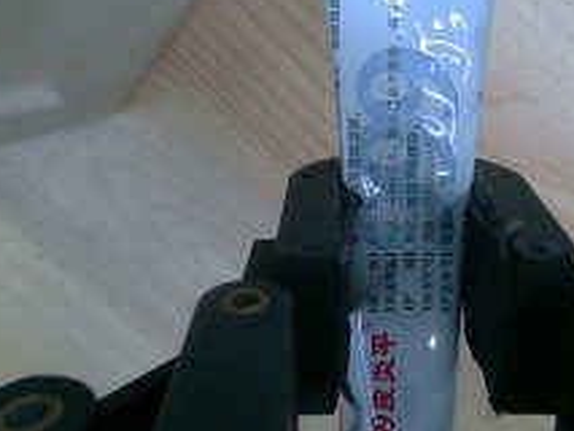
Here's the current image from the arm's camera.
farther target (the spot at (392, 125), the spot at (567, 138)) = spot at (567, 138)
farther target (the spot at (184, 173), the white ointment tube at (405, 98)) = spot at (184, 173)
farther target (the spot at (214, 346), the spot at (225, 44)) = spot at (225, 44)
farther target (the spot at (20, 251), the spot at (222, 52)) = spot at (20, 251)
